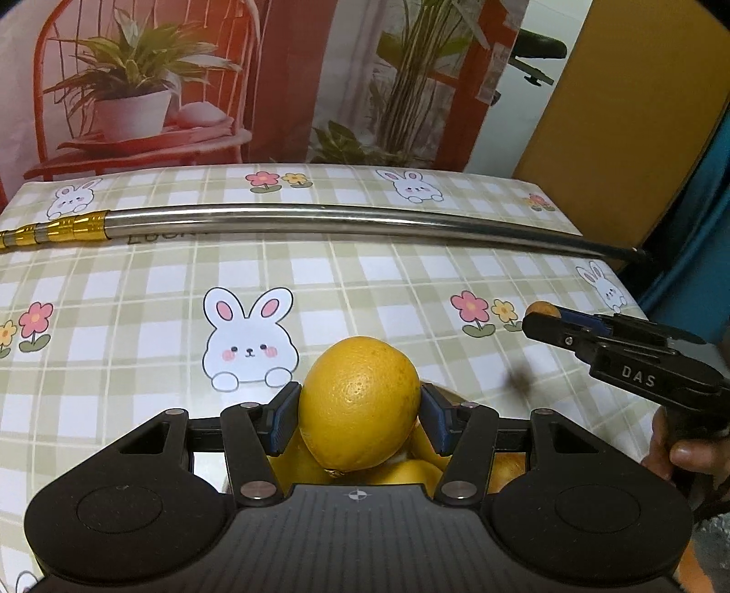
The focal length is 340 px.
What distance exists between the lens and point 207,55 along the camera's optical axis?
15.55 inches

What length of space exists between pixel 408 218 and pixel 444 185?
0.571ft

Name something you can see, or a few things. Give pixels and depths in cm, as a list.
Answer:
- large yellow-orange citrus fruit (359, 404): 12.5 cm
- long metal rod (347, 219): 32.9 cm

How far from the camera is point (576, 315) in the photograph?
218 millimetres

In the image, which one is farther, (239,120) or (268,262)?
(239,120)

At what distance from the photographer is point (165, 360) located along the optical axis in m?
0.220

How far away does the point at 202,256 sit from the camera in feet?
0.948

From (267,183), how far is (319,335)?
0.225 metres

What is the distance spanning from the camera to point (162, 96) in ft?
1.367

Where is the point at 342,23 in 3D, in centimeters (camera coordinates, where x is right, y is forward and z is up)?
(-2.8, 42.5, 48.0)

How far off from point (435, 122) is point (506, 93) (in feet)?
1.383

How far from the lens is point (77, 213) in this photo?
0.287m

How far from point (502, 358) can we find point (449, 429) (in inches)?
8.27

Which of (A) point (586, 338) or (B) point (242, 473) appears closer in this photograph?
(B) point (242, 473)

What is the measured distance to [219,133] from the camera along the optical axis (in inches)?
20.56

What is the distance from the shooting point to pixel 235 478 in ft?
0.208

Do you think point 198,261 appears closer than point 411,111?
Yes

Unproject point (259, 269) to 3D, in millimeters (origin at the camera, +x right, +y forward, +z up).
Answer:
(-89, 295, 35)
